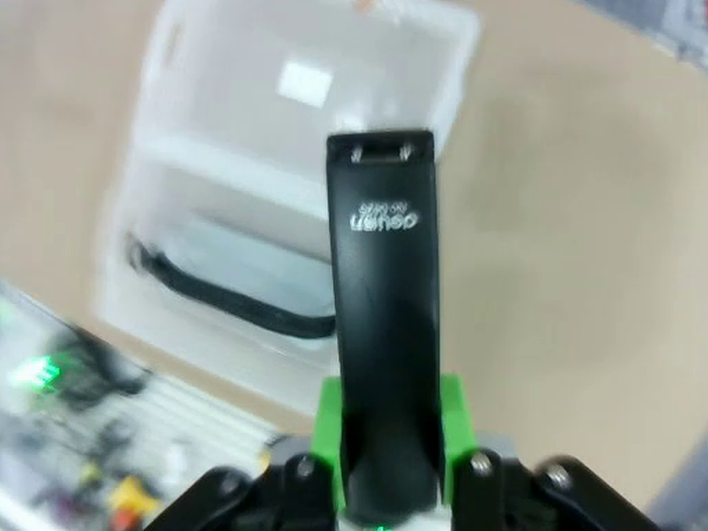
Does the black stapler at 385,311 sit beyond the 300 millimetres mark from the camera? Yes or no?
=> No.
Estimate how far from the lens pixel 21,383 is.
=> It's about 734 millimetres away.
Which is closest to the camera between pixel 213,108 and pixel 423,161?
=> Pixel 423,161 is nearer the lens.
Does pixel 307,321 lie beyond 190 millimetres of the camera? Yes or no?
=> Yes.
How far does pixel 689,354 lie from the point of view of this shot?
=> Close to 505 millimetres.
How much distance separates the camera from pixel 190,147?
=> It's 486 millimetres away.
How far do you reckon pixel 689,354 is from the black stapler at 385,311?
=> About 553 millimetres apart.
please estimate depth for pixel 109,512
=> 870 millimetres.
